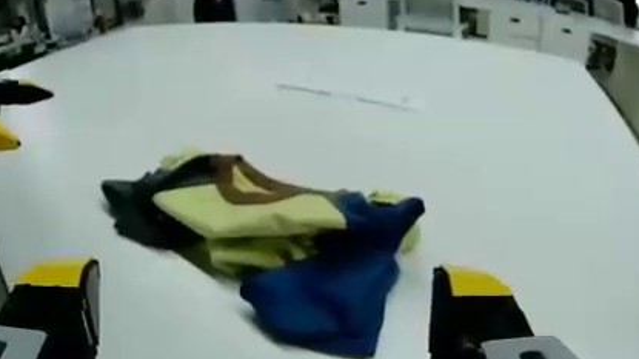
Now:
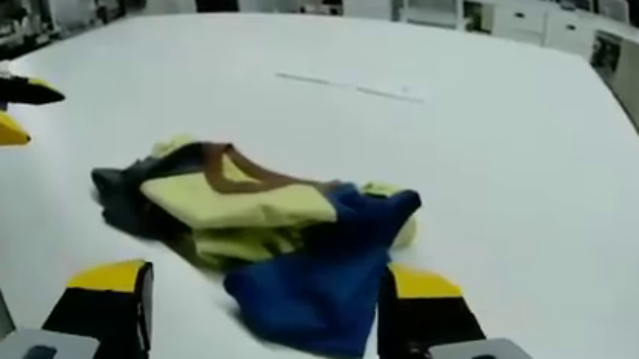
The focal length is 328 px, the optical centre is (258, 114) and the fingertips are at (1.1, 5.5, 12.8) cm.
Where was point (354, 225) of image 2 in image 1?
[363, 232]
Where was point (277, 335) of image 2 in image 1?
[293, 337]
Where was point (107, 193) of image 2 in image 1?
[118, 205]
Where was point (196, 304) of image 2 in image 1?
[211, 310]
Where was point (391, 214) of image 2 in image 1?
[398, 220]
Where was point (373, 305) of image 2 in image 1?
[382, 308]
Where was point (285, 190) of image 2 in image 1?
[295, 199]
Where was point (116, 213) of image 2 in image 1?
[128, 224]
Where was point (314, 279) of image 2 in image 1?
[327, 284]
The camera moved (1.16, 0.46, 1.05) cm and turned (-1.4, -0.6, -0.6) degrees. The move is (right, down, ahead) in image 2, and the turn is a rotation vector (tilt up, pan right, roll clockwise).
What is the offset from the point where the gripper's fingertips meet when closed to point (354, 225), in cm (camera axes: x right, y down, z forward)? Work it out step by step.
Match in image 1: (363, 232)
Lens distortion: too large to triangulate
Depth by eye ≈ 21.7 cm
Right of the camera ≈ 6.9 cm
Down from the camera ≈ 7.9 cm
Offset = (right, down, depth) − fingertips = (6.9, 7.9, 21.7) − (1.1, 5.5, 12.8) = (5.8, 2.4, 8.9) cm
Is that point where the fingertips would close? no
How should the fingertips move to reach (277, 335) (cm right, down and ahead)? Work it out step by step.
Match in image 1: (293, 337)
Lens distortion: too large to triangulate
Depth by eye ≈ 18.6 cm
Right of the camera ≈ 1.3 cm
Down from the camera ≈ 15.0 cm
Offset = (right, down, depth) − fingertips = (1.3, 15.0, 18.6) − (1.1, 5.5, 12.8) = (0.2, 9.5, 5.8) cm
Is that point where the fingertips would close? no
